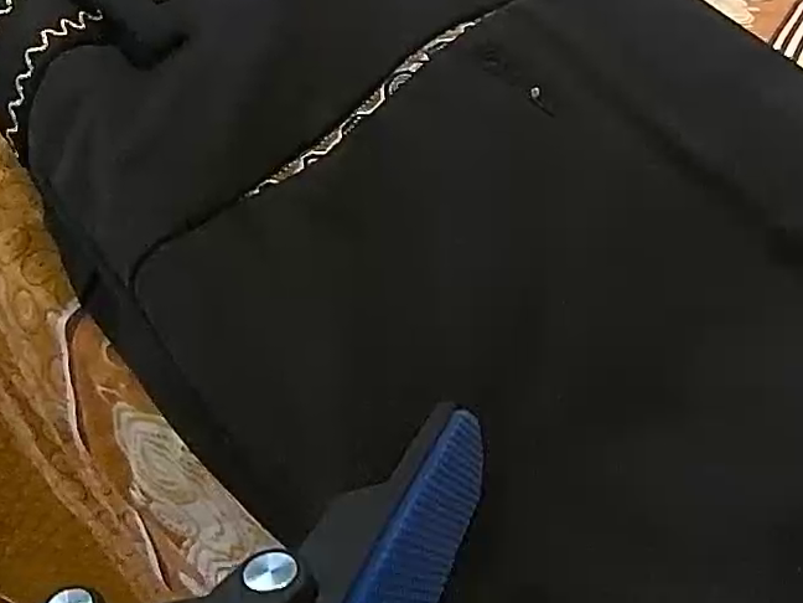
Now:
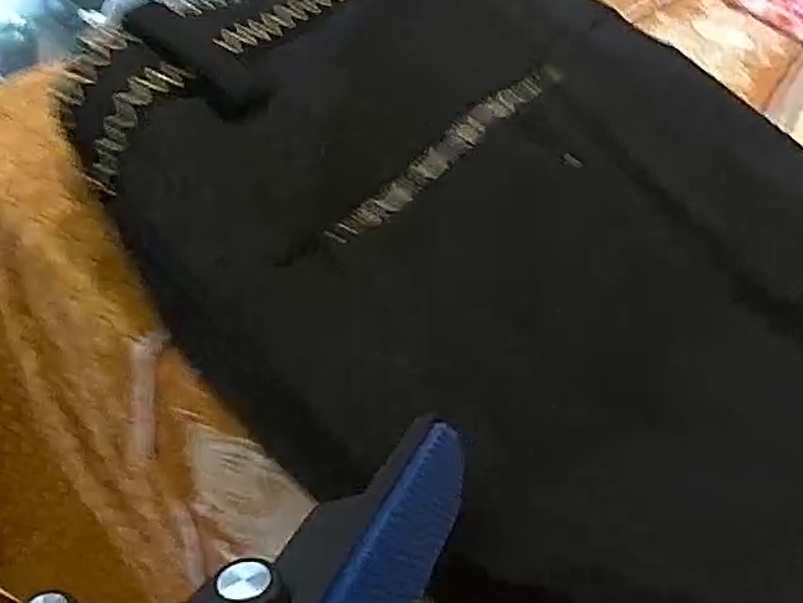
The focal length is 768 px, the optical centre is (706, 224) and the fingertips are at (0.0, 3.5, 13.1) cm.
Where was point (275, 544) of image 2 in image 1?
[213, 535]
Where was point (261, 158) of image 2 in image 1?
[177, 108]
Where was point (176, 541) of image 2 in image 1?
[133, 534]
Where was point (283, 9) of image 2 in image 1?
out of view
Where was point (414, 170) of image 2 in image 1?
[357, 114]
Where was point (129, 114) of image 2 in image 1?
[37, 69]
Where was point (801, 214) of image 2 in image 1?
out of view
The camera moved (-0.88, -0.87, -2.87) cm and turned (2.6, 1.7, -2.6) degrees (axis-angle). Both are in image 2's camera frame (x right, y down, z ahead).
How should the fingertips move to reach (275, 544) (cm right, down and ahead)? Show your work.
Match in image 1: (213, 535)
Lens distortion: too large to triangulate
Estimated depth: about 15.3 cm
Right of the camera: about -10.5 cm
Down from the camera: about 7.7 cm
From the fingertips = (right, down, depth) - fingertips = (-10.5, 7.7, 15.3) - (0.0, 3.5, 13.1) = (-10.5, 4.2, 2.2) cm
Would closing now pinch that exact spot? no
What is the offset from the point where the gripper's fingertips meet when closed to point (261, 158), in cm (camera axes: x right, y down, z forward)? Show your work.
Match in image 1: (177, 108)
Lens distortion: too large to triangulate
Estimated depth: about 15.2 cm
Right of the camera: about -10.1 cm
Down from the camera: about -1.5 cm
From the fingertips = (right, down, depth) - fingertips = (-10.1, -1.5, 15.2) - (0.0, 3.5, 13.1) = (-10.1, -5.0, 2.1) cm
Would closing now pinch that exact spot? no
